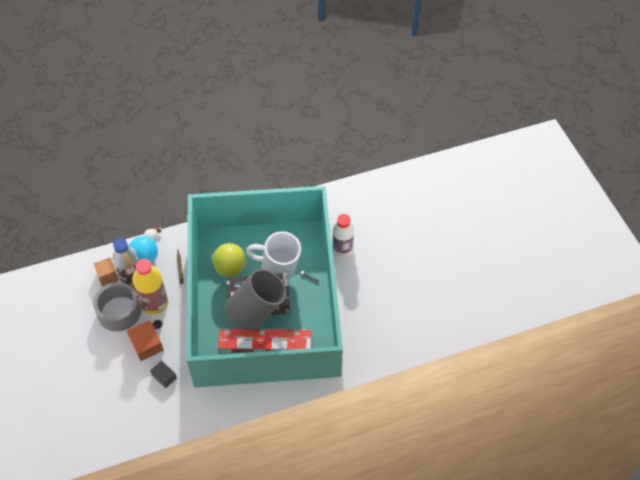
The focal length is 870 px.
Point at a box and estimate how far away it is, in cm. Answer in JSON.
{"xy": [262, 340], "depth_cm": 178.6}
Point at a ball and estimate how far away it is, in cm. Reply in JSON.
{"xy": [145, 248], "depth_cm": 188.7}
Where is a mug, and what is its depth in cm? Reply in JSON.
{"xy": [250, 304], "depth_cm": 168.0}
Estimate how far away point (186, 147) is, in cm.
314.4
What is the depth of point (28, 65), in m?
3.38
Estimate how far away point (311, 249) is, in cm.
195.6
